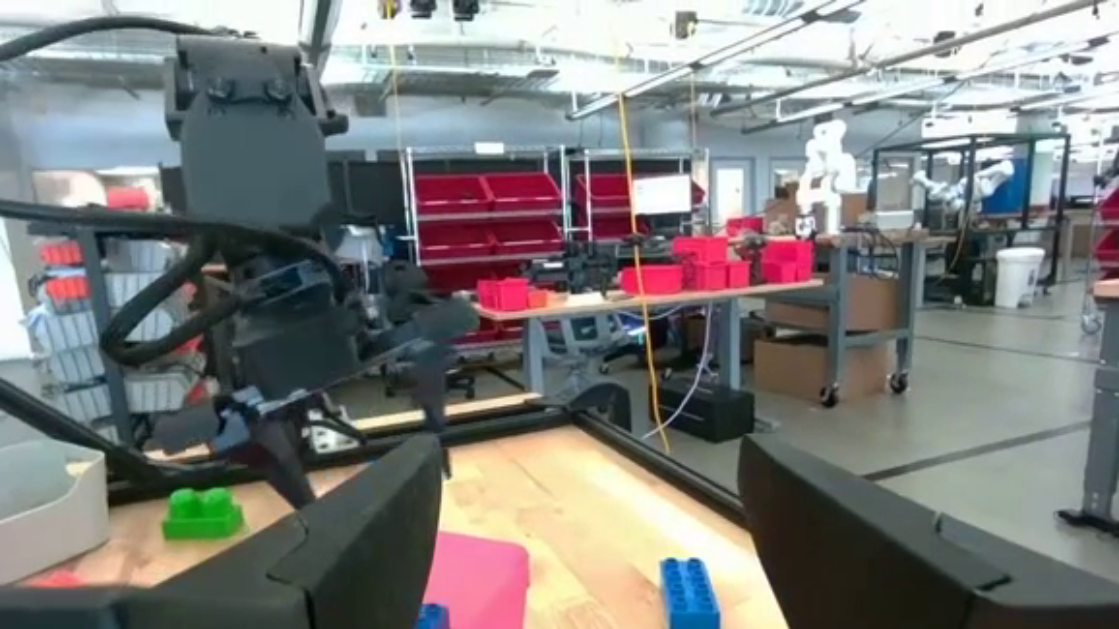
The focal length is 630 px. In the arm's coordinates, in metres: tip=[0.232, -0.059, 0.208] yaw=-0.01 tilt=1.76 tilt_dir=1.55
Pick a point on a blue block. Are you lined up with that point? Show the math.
Blue block: at (692, 608)
Going straight down, the gripper lands: below the picture
Offset right in the picture ≈ 0.078 m
Offset up in the picture ≈ 0.259 m
Picture right, in the arm's axes = (cos(yaw), sin(yaw)) = (cos(-0.01), sin(-0.01)) = (1.000, -0.010)
Picture up, in the arm's axes = (-sin(yaw), cos(yaw)) = (0.010, 1.000)
Move = offset right × picture right + offset up × picture up = 0.078 × (1.000, -0.010) + 0.259 × (0.010, 1.000) = (0.081, 0.258) m
Target = tip + move = (0.232, -0.059) + (0.081, 0.258) = (0.313, 0.199) m
Length of the move = √(0.081² + 0.258²) = 0.270 m
Lined up (within 0.02 m)? 0.270 ≥ 0.02, so no
